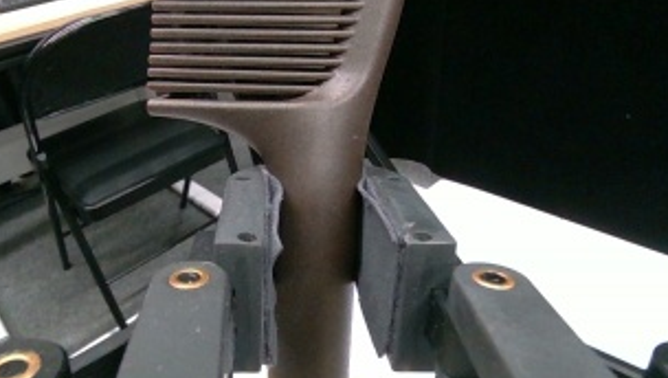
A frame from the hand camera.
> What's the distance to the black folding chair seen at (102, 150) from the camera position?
108.6cm
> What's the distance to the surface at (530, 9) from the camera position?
110.9cm
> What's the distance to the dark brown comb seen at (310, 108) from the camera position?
9.6cm
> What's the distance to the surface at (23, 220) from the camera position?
158.2cm
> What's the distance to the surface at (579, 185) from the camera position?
116.3cm
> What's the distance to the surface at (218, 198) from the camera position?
159.7cm
